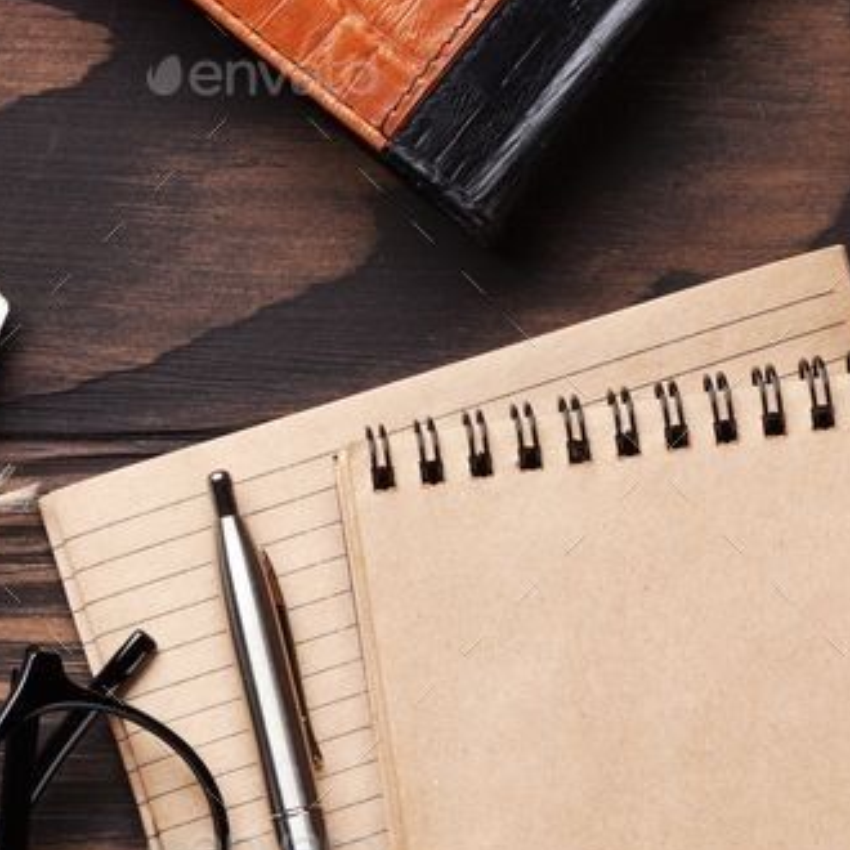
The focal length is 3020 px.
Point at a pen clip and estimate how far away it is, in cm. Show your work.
Position in the image: (292, 660)
Edge pixels: (264, 552), (318, 766)
Span in pixels = sqrt((318 - 264)^2 + (766 - 552)^2) = 221 px
Real span ≈ 3.9 cm
Distance = focal length * real span / span in pixels = 3020 * 3.9 / 221 = 53.3 cm
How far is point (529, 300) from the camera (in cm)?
53.9
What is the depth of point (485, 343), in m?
0.539
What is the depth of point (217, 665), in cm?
53.4
